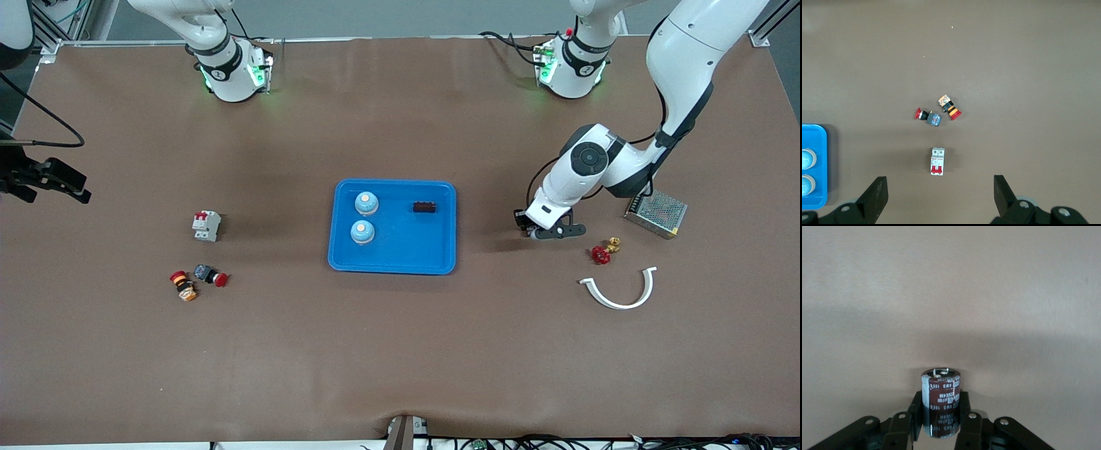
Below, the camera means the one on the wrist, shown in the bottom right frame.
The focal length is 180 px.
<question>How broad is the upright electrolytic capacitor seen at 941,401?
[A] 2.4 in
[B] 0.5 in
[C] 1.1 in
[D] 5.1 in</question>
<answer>C</answer>
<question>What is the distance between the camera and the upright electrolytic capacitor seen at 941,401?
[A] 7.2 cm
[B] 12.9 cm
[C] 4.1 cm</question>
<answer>B</answer>
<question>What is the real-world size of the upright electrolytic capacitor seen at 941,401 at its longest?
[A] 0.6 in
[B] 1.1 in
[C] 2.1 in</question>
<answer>C</answer>
